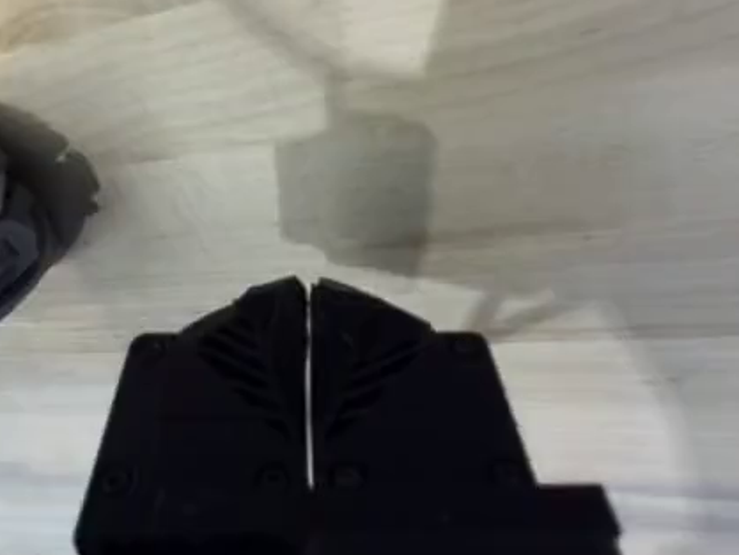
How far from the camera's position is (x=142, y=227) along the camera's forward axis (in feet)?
0.766

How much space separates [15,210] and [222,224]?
0.226ft

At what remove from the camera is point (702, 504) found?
0.274 m

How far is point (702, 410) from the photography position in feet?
0.789

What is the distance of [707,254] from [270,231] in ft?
0.443

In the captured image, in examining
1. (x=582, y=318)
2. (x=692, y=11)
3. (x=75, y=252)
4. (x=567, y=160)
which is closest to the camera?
(x=692, y=11)

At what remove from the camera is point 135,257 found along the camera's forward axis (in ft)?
0.802

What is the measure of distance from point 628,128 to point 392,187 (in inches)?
2.63

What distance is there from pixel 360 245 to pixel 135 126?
8.5 cm

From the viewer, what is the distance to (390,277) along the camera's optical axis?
227mm

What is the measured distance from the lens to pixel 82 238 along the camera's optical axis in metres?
0.243

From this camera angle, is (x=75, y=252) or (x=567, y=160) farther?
(x=75, y=252)

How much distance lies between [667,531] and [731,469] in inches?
1.92

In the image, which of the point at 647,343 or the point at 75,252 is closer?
the point at 647,343

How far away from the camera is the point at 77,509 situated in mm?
400

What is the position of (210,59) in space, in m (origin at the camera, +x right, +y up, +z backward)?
(-0.047, 0.064, -0.185)

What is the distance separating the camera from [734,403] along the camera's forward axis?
0.236 meters

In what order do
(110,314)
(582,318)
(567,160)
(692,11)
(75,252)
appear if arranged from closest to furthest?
(692,11), (567,160), (582,318), (75,252), (110,314)

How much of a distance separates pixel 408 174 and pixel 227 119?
59 mm

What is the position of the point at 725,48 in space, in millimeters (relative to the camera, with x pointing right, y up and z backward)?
(84, 55, -162)

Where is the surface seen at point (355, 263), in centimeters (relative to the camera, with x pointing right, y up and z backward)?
(-0.5, 0.5, -22.6)

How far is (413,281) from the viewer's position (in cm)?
22.6
